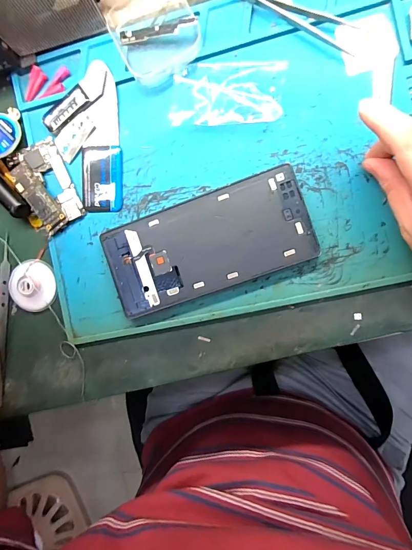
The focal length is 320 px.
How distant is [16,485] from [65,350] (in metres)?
1.16

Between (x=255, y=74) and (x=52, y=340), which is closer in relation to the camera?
(x=255, y=74)

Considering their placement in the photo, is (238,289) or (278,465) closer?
(238,289)

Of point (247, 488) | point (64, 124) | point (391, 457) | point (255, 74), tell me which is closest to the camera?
point (255, 74)

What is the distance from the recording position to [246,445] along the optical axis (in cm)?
37.0

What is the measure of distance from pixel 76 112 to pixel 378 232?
0.865 ft

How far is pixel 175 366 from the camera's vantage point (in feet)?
0.87

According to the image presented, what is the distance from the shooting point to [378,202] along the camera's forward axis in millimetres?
242

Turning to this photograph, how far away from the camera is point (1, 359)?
0.28 m

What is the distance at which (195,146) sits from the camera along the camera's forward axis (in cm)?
25.9

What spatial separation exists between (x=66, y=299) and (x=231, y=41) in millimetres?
253

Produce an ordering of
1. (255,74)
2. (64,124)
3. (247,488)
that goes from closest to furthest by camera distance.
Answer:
1. (255,74)
2. (64,124)
3. (247,488)

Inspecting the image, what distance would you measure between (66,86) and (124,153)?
0.249ft

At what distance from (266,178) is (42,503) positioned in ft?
4.35

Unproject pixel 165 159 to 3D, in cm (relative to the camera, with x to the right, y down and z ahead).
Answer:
(-3.4, -9.5, 26.4)

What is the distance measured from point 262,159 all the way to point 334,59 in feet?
0.29

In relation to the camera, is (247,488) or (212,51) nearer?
(212,51)

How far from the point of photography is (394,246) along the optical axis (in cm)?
24.2

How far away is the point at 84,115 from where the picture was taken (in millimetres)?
267

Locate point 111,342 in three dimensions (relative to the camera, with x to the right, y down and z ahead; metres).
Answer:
(-0.081, 0.058, 0.273)

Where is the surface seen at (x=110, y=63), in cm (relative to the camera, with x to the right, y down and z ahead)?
(-7.8, -17.4, 26.2)

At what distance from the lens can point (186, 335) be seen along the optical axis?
0.27 metres

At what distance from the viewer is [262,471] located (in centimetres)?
31.5
